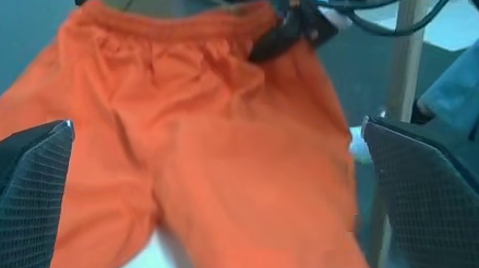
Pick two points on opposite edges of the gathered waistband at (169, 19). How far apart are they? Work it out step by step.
Real span ≈ 19.4 cm
Opposite edges: (85, 17), (275, 22)
Span in pixels = √((275 - 85)² + (22 - 17)²) = 190 px
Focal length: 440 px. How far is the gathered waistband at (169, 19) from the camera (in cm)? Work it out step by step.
Distance from the camera = focal length × real span / span in pixels = 440 × 19.4 / 190 = 44.9 cm
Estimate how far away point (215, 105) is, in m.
0.432
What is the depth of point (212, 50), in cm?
45.8
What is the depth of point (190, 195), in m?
0.320
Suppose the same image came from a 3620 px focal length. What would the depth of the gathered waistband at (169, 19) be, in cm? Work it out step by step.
Distance from the camera = focal length × real span / span in pixels = 3620 × 19.4 / 190 = 369.6 cm
